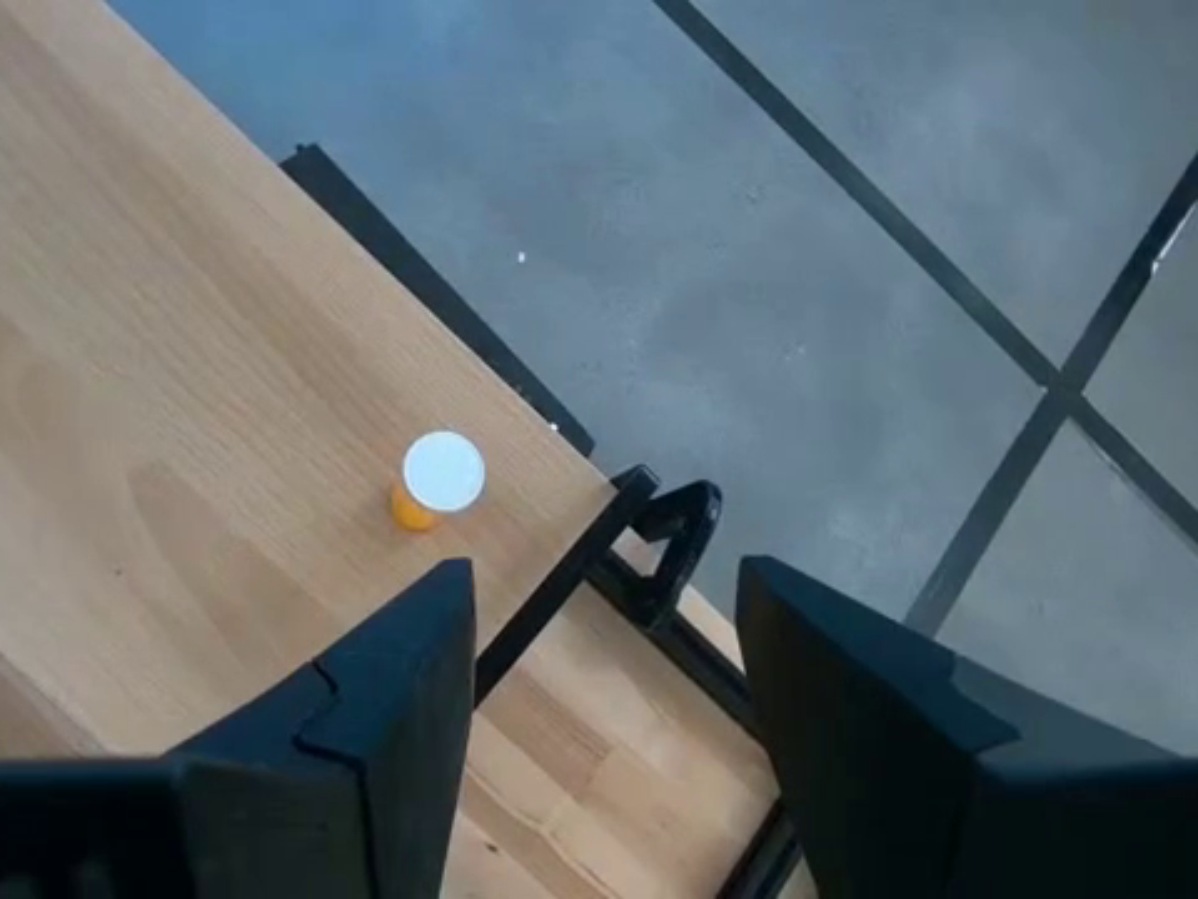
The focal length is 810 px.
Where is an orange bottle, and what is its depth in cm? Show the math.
Position in the image: (440, 475)
Edge pixels: (413, 443), (452, 513)
Apparent span = sqrt((452 - 413)^2 + (513 - 443)^2) = 80 px
Actual span: about 2.6 cm
Depth = focal length * actual span / apparent span = 810 * 2.6 / 80 = 26.3 cm
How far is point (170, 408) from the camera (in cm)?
30.1
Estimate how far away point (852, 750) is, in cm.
7.5
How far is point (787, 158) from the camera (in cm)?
173.6
